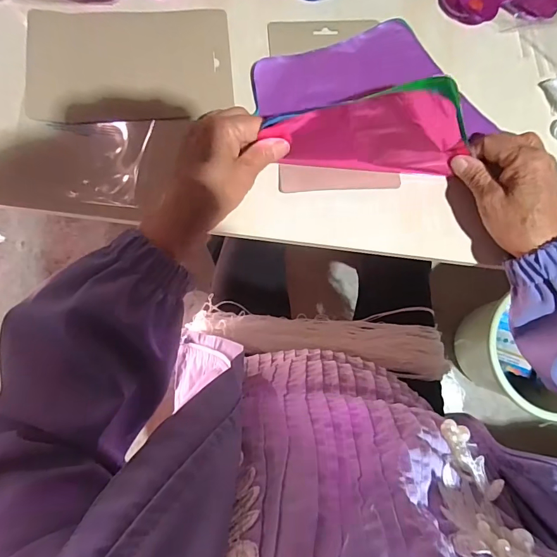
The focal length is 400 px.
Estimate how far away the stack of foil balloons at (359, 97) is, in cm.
36.1
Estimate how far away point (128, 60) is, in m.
0.378
